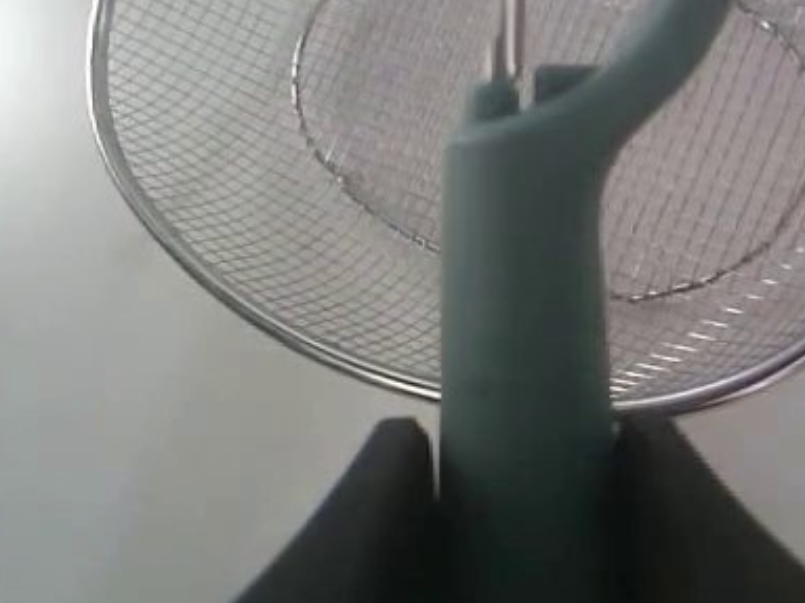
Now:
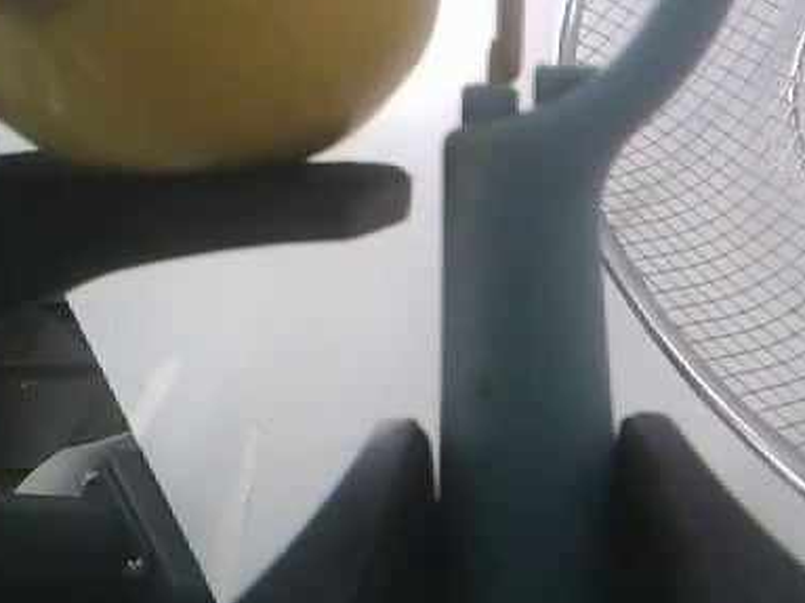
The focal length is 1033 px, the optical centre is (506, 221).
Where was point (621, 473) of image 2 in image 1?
on the gripper
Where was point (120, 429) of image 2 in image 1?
out of view
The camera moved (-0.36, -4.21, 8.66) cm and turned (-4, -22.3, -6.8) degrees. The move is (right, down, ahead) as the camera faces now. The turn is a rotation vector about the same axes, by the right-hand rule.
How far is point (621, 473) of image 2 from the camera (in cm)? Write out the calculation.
Match in image 1: it moves with the camera, so can't triangulate
Depth ≈ 10.5 cm
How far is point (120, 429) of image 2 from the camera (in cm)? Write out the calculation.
Match in image 1: out of view, so can't triangulate
Depth ≈ 57.6 cm
